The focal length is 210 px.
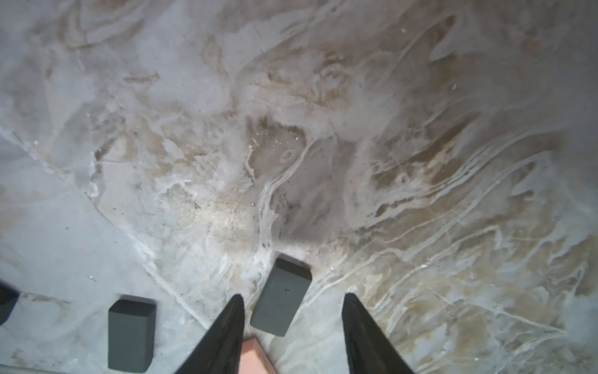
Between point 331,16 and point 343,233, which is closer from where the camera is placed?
point 331,16

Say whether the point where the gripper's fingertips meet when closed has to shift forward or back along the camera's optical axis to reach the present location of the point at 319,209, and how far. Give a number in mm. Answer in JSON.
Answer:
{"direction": "forward", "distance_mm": 33}

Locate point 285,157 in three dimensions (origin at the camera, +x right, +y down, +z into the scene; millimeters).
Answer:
(-5, -15, 121)

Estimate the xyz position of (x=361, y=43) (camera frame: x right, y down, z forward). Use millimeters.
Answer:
(34, -69, 109)

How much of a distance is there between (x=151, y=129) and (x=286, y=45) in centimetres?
8.4

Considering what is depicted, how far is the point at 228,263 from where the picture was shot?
0.14m

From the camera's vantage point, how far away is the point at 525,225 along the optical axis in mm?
135

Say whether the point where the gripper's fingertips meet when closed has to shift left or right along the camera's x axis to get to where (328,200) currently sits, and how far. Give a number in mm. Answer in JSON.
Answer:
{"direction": "right", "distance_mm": 19}

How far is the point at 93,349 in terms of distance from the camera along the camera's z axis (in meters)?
0.15

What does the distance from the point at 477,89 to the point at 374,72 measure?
58 millimetres

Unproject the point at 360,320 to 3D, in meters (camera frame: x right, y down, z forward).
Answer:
(0.024, 0.045, 0.076)

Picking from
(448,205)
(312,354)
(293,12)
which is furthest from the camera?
(312,354)

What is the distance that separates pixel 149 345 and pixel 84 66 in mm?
160

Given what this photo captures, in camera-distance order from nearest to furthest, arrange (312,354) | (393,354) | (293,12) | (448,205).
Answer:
(393,354)
(293,12)
(448,205)
(312,354)

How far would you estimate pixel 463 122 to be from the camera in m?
0.12

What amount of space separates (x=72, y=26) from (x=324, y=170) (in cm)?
14.4

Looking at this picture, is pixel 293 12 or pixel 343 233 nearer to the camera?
pixel 293 12

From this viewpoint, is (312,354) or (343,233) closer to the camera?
(343,233)

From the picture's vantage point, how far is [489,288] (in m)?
0.14

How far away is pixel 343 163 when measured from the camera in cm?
12.2

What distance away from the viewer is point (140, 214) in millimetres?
126

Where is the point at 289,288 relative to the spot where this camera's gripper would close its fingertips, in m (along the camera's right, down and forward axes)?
(-0.004, 0.008, 0.034)

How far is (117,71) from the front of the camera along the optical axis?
4.27 inches

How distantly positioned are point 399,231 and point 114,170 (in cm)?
17.4

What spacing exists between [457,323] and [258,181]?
17.0 cm

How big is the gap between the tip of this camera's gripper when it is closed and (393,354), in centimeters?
4.4

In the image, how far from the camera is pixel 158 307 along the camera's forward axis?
141 mm
